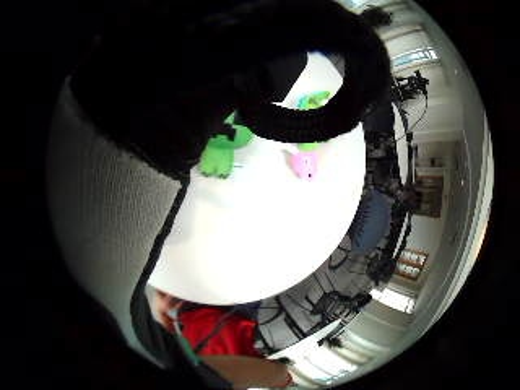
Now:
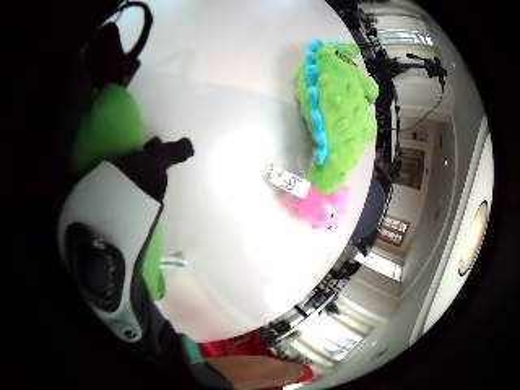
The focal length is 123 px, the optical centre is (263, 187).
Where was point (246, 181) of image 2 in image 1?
[266, 157]
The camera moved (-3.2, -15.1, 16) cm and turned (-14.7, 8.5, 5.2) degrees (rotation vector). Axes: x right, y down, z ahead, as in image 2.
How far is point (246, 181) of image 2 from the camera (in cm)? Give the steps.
Match in image 1: (266, 157)
Lens distortion: small
With the camera's turn undone = (266, 157) rotated by (14.7, -8.5, -5.2) degrees = (242, 121)
Parallax in y = 121 − 181 = -60 px
Pixels from centre = 121 − 187 = -66 px
Depth = (focal length × move down − pixels from centre × move ahead) / parallax = (123 × (-15.1) − (-66) × 16) / (-60) = (-1857.3 − (-1056)) / (-60) = -801.3 / (-60) = 13.4 cm
